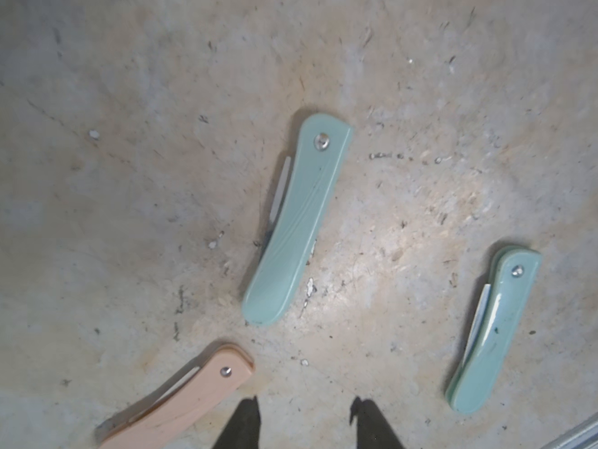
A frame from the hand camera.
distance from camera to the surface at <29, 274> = 13.9 centimetres
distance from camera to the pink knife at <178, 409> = 15.6 centimetres
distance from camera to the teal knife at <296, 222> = 13.8 centimetres
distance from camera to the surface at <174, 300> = 15.0 centimetres
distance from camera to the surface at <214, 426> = 17.1 centimetres
